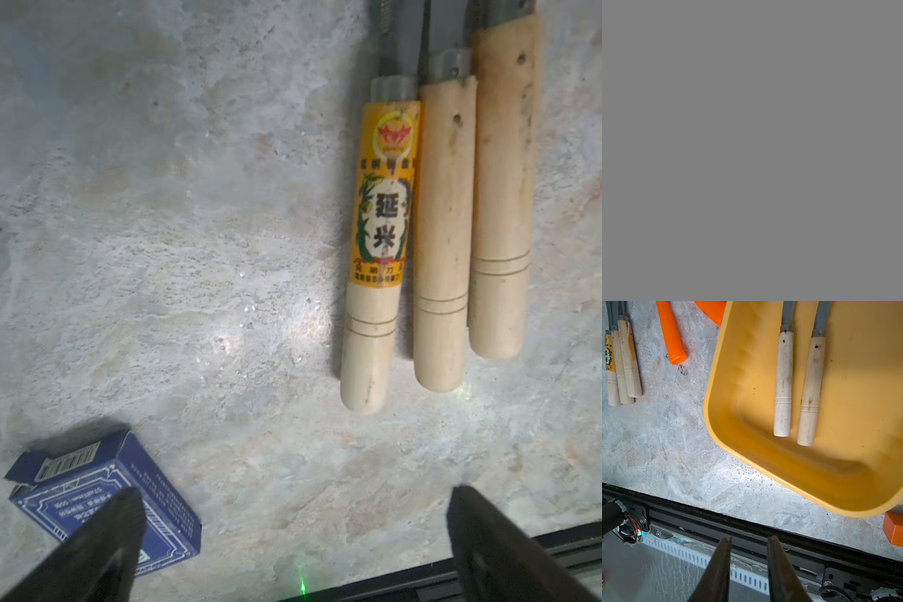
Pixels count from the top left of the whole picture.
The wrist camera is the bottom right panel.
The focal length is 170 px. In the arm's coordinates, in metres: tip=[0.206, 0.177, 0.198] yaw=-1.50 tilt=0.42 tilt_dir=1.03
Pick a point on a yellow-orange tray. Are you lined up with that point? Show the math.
Yellow-orange tray: pixel (864, 405)
Going straight down, the gripper lands at: (785, 461)
Offset right in the image ≈ 0.094 m
Offset up in the image ≈ 0.075 m
Image right, in the arm's axes = (cos(yaw), sin(yaw)) = (cos(-1.50), sin(-1.50)) = (0.071, -0.997)
Image up, in the arm's axes = (-sin(yaw), cos(yaw)) = (0.997, 0.071)
Move = offset right × image right + offset up × image up = 0.094 × (0.071, -0.997) + 0.075 × (0.997, 0.071) = (0.081, -0.088) m
Target = tip + move = (0.206, 0.177) + (0.081, -0.088) = (0.287, 0.089) m
Distance to move = √(0.081² + (-0.088)²) = 0.120 m
Lined up (within 0.02 m)? 0.120 ≥ 0.02, so no
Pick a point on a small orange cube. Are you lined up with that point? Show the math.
Small orange cube: pixel (902, 530)
Going straight down, the gripper lands at: (785, 461)
Offset right in the image ≈ 0.150 m
Offset up in the image ≈ -0.070 m
Image right, in the arm's axes = (cos(yaw), sin(yaw)) = (cos(-1.50), sin(-1.50)) = (0.071, -0.997)
Image up, in the arm's axes = (-sin(yaw), cos(yaw)) = (0.997, 0.071)
Move = offset right × image right + offset up × image up = 0.150 × (0.071, -0.997) + (-0.070) × (0.997, 0.071) = (-0.059, -0.155) m
Target = tip + move = (0.206, 0.177) + (-0.059, -0.155) = (0.147, 0.022) m
Distance to move = √((-0.059)² + (-0.155)²) = 0.166 m
Lined up (within 0.02 m)? 0.166 ≥ 0.02, so no
